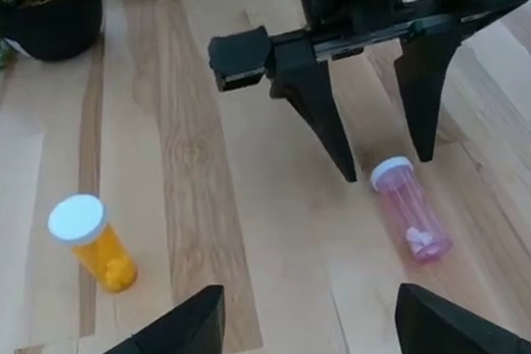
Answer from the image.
If I put my fingers on the right side of the cap at (x=77, y=221), from the camera's view, are they between the cap at (x=77, y=221) and the pink bottle at (x=411, y=216)?
yes
Suppose the cap at (x=77, y=221) stays put and the pink bottle at (x=411, y=216) is blown away from it. Would the pink bottle at (x=411, y=216) drift to the right in the photo?
yes
